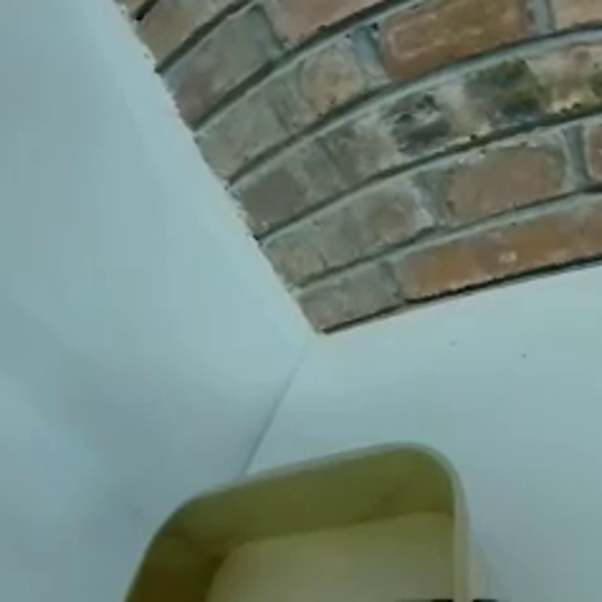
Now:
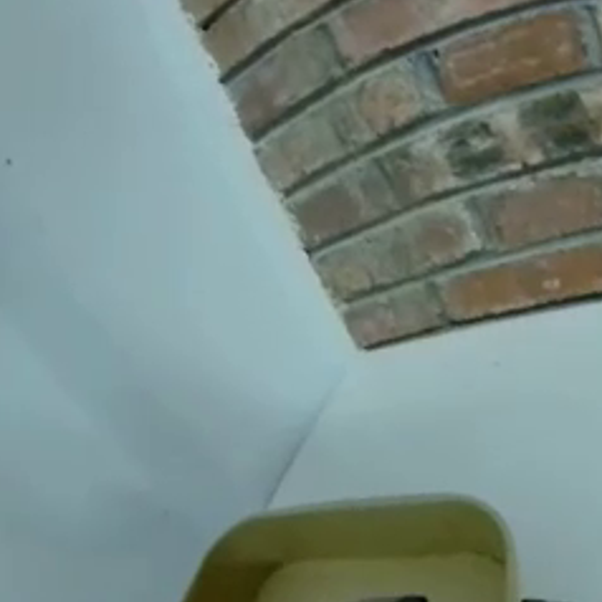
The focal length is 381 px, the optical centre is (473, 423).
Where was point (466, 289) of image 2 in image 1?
[421, 267]
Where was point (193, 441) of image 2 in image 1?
[153, 442]
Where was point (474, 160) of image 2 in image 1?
[420, 135]
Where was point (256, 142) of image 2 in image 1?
[196, 131]
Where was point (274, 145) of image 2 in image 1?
[214, 132]
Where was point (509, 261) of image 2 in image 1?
[463, 237]
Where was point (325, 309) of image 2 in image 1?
[278, 295]
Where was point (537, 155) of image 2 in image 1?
[485, 127]
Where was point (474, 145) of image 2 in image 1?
[419, 119]
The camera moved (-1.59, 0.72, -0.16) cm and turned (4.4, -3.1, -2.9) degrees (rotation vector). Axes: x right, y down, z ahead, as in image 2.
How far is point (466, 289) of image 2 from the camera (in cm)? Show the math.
Same point in image 1: (421, 267)
Lens distortion: too large to triangulate
Depth by eye: about 34.8 cm
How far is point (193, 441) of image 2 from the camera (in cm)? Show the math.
Same point in image 1: (153, 442)
Lens distortion: too large to triangulate
Depth by eye: about 24.2 cm
